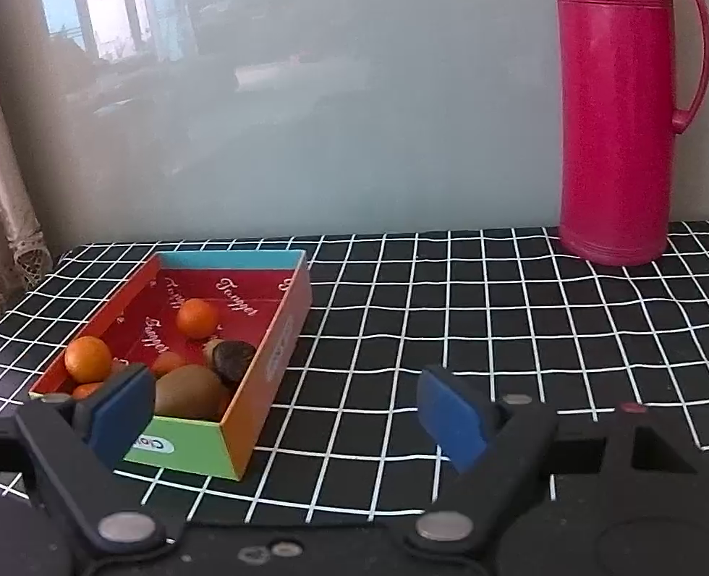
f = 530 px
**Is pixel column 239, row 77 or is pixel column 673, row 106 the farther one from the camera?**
pixel column 239, row 77

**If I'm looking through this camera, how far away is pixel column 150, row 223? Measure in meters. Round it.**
about 0.74 m

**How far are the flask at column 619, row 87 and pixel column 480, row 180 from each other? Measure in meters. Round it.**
about 0.22 m

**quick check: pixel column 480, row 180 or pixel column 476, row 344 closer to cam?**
pixel column 476, row 344

